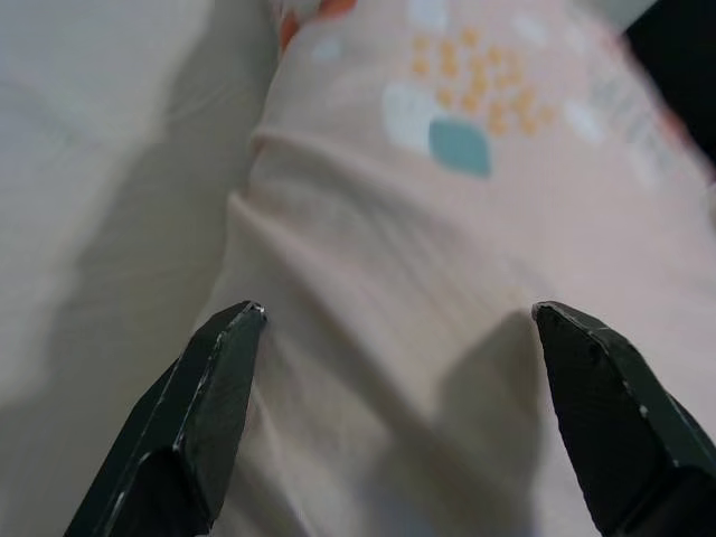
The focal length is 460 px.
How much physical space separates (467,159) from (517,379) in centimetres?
6.9

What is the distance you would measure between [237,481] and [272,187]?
77mm

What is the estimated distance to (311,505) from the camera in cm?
9.1

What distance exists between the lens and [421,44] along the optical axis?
0.530 feet

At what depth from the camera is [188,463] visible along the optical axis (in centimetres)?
7.0

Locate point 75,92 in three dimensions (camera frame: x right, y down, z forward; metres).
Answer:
(-0.158, -0.097, 0.251)

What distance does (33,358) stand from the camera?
0.582ft

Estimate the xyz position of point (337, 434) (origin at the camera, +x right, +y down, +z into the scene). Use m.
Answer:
(-0.005, 0.035, 0.097)

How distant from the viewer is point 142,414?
7.1cm

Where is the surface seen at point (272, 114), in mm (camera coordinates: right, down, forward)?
(-30, -52, 155)

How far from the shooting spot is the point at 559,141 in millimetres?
165

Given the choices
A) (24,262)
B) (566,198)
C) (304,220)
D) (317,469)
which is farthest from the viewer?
(24,262)

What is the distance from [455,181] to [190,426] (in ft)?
0.316

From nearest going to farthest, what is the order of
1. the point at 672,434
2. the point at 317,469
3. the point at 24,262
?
the point at 672,434 < the point at 317,469 < the point at 24,262

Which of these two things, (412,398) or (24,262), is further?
(24,262)

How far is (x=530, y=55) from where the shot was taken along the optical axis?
183 millimetres

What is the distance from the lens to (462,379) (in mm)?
105

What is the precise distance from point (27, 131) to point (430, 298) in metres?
0.228

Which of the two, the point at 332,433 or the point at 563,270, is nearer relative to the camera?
the point at 332,433

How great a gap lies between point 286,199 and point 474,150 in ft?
0.202

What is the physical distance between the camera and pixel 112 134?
248mm

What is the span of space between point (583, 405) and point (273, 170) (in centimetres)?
9.9
